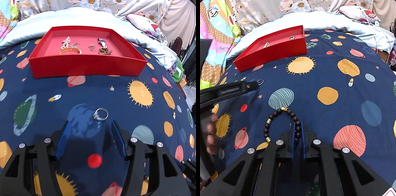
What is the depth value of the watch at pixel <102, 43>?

Close to 10.8 inches.

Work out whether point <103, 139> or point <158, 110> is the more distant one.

Point <158, 110> is the more distant one.

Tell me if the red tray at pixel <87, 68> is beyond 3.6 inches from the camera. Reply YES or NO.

YES

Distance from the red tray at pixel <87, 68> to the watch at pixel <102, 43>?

About 6.8 inches apart.

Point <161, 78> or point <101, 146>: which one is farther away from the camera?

Point <161, 78>, by depth.

